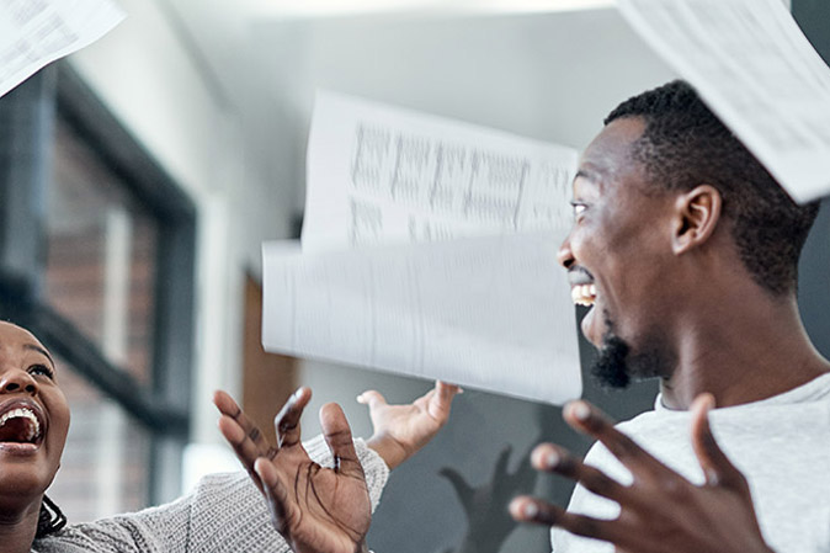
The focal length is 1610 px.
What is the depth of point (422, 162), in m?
1.319
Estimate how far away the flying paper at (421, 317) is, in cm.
131.3
